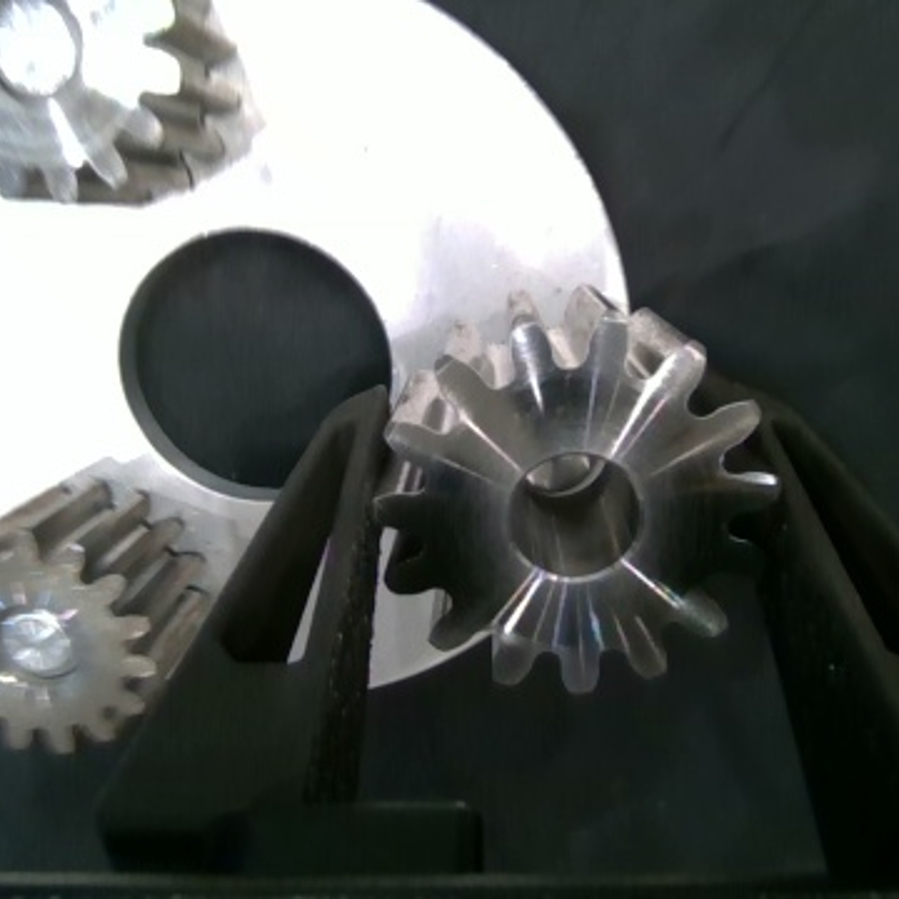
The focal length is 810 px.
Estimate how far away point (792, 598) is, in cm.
9.2
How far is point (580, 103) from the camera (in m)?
0.140
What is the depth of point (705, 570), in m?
0.099
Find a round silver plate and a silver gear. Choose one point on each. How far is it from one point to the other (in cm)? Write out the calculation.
Round silver plate: at (410, 166), depth: about 13.6 cm
Silver gear: at (61, 603), depth: about 13.3 cm
Offset across the image: about 9.3 cm
Depth offset = 13.6 - 13.3 = 0.3 cm
Straight-line distance = sqrt(offset across the image^2 + depth offset^2) = sqrt(9.3^2 + 0.3^2) = 9.3 cm
